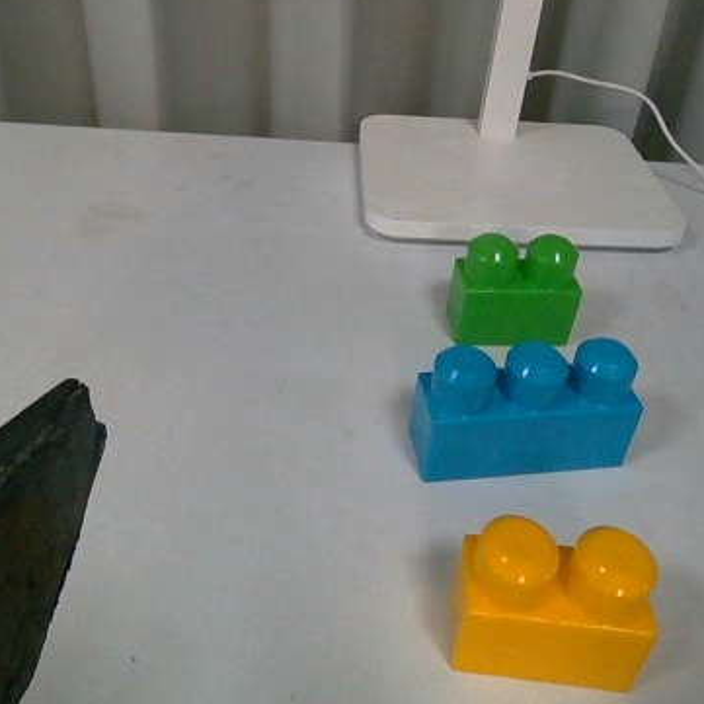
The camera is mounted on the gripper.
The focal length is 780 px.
Prompt: I want to know the distance between the gripper fingertips and the yellow block at column 556, row 607.
1. 85 mm
2. 127 mm
3. 191 mm
Response: 3

